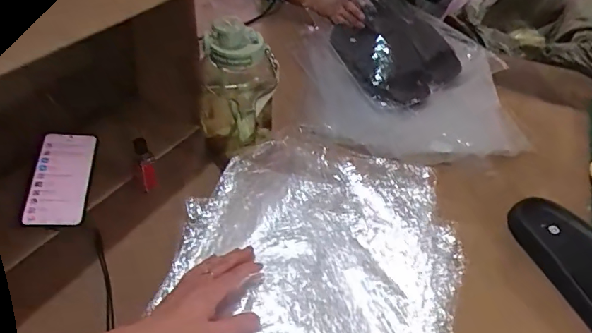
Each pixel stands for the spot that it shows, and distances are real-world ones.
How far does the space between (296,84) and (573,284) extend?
559 millimetres

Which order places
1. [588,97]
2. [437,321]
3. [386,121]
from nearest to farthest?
[437,321] → [386,121] → [588,97]

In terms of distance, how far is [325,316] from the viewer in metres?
0.541

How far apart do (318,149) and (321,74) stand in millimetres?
233

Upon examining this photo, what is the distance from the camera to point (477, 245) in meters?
0.639

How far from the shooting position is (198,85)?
67.7 centimetres

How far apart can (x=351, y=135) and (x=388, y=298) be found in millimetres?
329

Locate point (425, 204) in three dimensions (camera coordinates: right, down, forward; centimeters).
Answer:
(17.7, 5.3, 63.2)

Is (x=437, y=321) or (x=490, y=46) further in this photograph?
(x=490, y=46)

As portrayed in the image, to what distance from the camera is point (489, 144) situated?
748mm

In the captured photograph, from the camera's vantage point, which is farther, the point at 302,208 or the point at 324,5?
the point at 324,5

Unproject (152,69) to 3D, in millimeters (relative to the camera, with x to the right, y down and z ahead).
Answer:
(-233, -157, 748)

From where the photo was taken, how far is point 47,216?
23.60 inches

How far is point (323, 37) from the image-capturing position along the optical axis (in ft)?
3.186

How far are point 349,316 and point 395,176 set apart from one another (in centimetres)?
23.1

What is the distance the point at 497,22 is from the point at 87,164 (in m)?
1.173

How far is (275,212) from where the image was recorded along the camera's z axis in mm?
638

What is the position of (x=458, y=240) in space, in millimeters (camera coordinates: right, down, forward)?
(224, 103, 636)

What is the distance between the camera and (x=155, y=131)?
0.742 metres

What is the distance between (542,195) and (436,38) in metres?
0.344

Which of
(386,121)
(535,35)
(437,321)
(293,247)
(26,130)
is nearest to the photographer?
(437,321)

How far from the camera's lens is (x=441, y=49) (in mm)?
858

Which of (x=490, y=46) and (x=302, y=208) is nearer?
(x=302, y=208)
